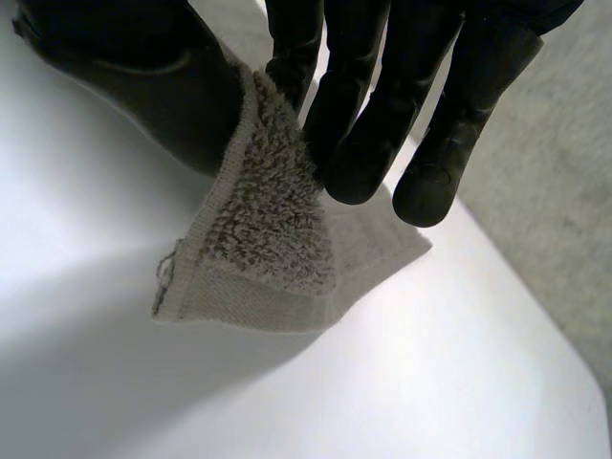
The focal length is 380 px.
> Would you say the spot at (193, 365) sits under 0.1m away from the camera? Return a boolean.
False
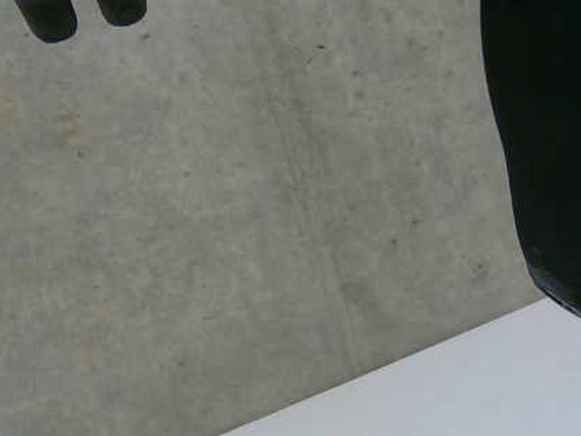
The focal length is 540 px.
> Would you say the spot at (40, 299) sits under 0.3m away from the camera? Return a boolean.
False
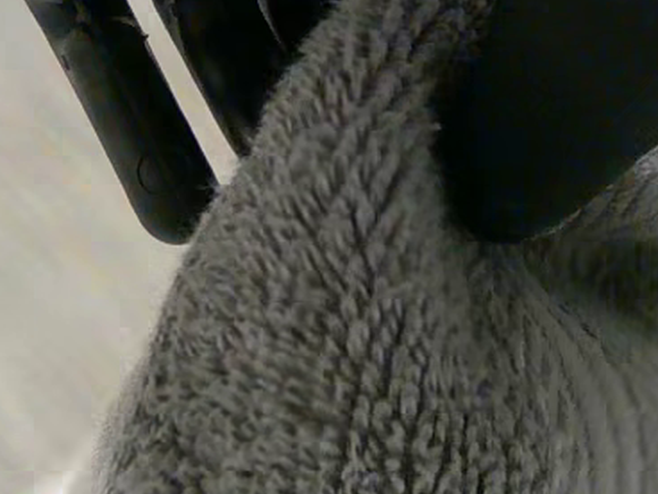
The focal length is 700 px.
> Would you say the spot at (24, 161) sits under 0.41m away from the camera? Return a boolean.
False
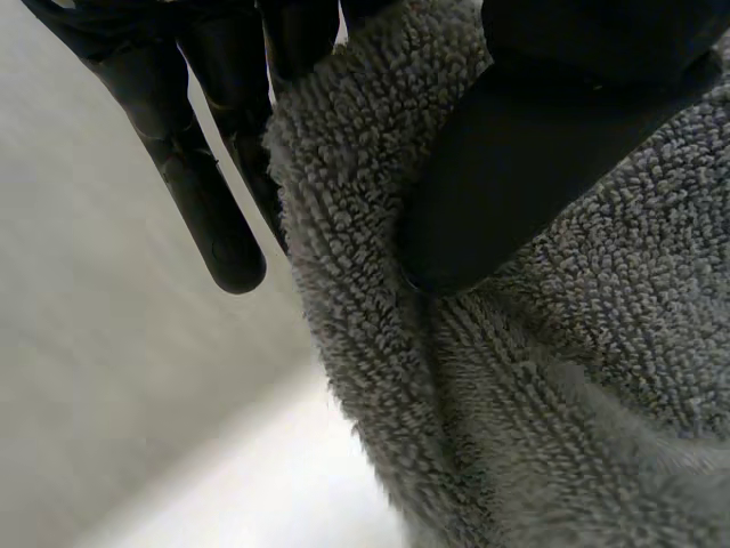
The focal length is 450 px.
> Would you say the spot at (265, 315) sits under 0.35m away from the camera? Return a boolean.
False
